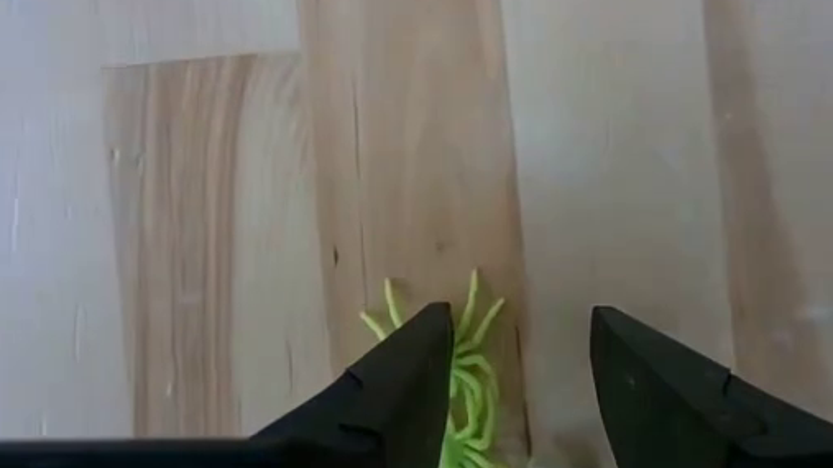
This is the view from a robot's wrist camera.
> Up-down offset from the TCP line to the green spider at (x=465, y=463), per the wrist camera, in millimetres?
27 down
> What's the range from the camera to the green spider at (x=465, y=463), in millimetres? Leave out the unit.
111
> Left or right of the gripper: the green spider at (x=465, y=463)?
left
